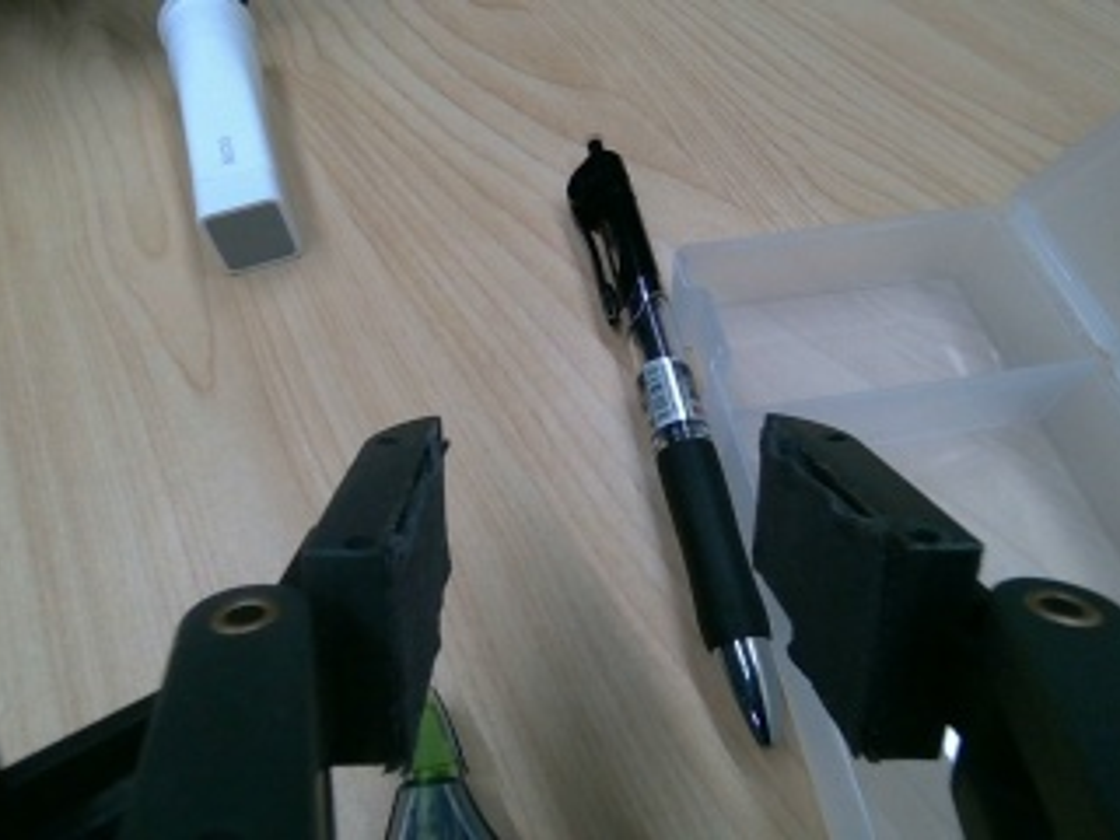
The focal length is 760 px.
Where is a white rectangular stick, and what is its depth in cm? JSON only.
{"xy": [222, 134], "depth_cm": 18.3}
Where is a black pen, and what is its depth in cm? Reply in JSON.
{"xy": [673, 435], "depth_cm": 14.5}
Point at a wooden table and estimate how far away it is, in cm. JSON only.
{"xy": [8, 435], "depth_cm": 16.3}
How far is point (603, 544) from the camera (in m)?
0.14
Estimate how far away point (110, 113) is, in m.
0.22
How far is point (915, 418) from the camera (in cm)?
15.3
